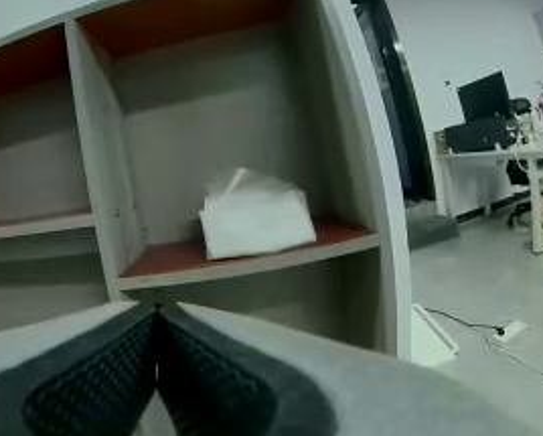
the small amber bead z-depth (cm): Not visible
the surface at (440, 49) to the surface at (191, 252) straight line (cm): 416
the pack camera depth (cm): 29
